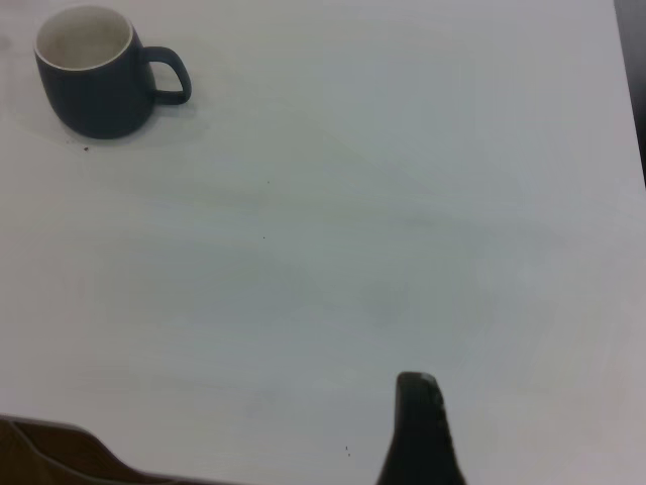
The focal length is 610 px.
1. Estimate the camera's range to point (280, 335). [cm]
49.2 cm
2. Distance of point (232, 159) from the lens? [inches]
22.5 in
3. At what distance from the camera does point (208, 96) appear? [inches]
23.8 in
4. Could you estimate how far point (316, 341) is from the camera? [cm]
49.1 cm
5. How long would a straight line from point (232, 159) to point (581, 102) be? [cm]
34.9 cm
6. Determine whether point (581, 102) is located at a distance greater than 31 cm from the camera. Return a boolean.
True
